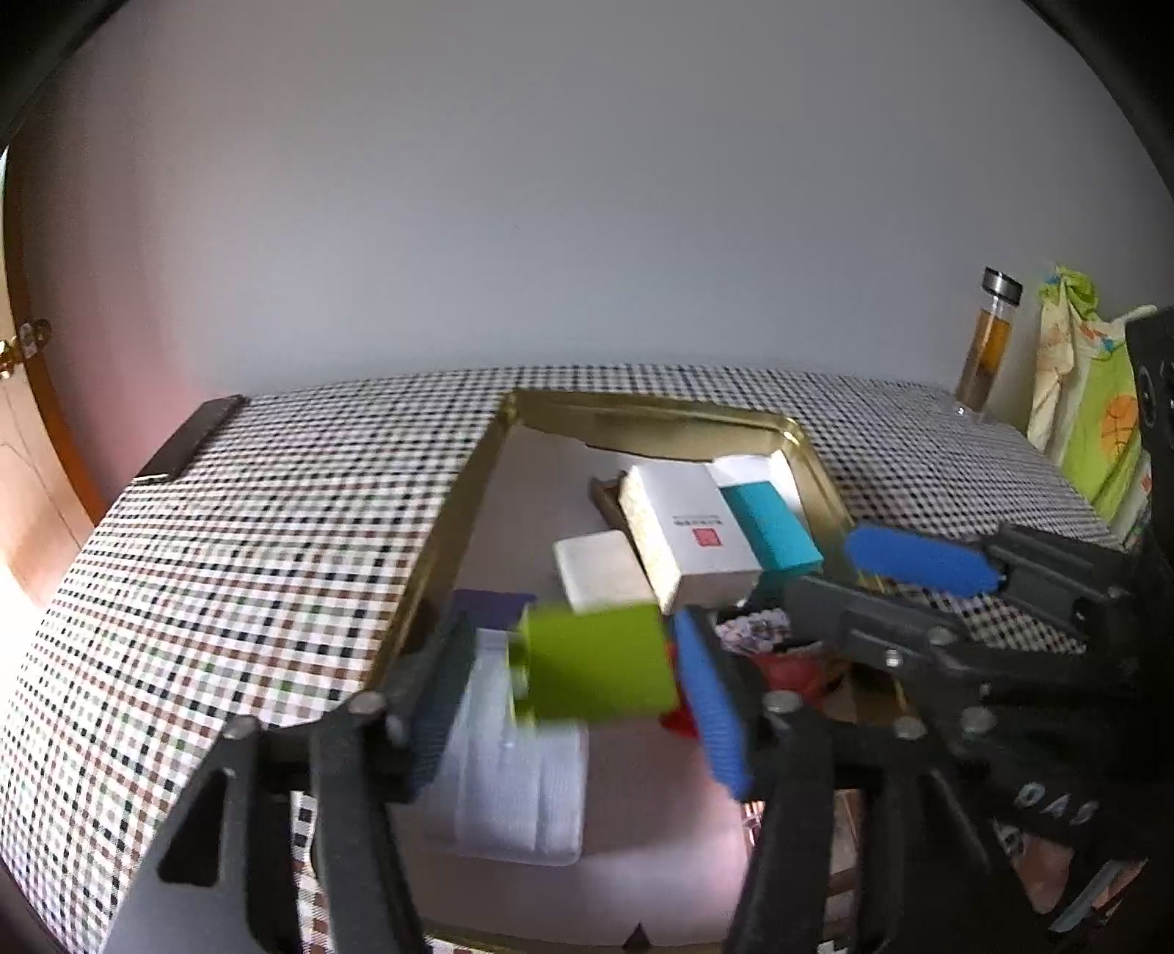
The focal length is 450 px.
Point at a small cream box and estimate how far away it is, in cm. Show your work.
Pixel: (599, 569)
Edge pixels: (559, 579), (640, 565)
Apparent size = √((640 − 559)² + (579 − 565)²) = 82 px
Physical size ≈ 3.7 cm
Depth = focal length × physical size / apparent size = 450 × 3.7 / 82 = 20.3 cm
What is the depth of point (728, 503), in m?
0.225
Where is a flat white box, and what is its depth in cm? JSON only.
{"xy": [514, 793], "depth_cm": 11.9}
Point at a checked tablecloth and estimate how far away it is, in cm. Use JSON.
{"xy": [257, 551], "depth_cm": 23.6}
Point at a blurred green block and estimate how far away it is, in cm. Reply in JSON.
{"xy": [595, 661], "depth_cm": 11.4}
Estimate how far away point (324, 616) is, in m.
0.205
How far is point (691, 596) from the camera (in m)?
0.180
